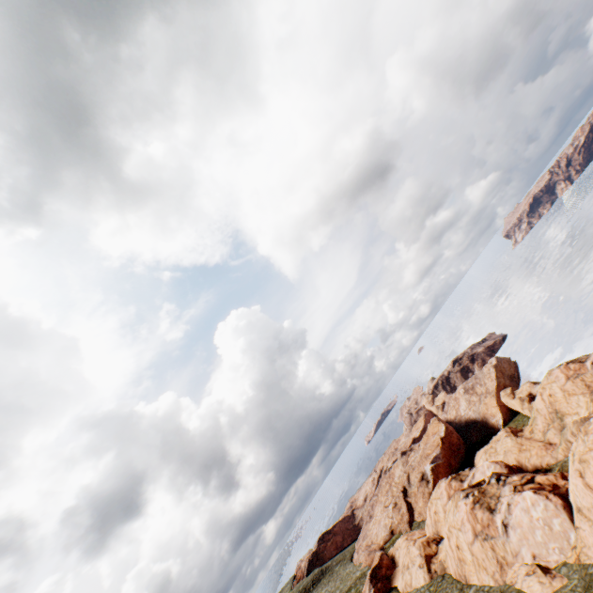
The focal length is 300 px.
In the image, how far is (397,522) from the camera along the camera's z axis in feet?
210

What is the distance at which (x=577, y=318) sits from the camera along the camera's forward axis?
242 ft

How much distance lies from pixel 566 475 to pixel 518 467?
17.6m

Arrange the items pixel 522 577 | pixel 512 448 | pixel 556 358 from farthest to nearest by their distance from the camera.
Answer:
pixel 556 358 > pixel 512 448 > pixel 522 577

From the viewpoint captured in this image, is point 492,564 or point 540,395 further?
point 540,395

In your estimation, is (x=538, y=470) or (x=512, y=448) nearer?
(x=538, y=470)

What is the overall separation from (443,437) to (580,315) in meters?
45.3

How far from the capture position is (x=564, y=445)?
38698mm

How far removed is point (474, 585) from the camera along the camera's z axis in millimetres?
30575

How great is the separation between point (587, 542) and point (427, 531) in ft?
105

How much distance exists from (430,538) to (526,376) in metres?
56.1

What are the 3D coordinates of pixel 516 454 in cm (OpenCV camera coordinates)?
(3380, 2420, 4598)

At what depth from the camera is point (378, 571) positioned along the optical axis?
48.9m

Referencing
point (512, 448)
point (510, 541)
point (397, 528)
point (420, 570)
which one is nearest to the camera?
point (510, 541)

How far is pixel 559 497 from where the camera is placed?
85.2ft

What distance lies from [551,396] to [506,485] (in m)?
23.8

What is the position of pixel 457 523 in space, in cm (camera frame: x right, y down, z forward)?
(1811, 2553, 3375)

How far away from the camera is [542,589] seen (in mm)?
23413

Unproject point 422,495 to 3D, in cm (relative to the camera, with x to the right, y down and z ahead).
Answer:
(2571, 4048, 6111)

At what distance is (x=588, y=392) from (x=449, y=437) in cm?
3741

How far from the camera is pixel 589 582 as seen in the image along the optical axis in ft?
68.2

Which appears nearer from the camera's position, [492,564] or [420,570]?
[492,564]

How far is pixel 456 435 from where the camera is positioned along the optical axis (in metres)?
74.5
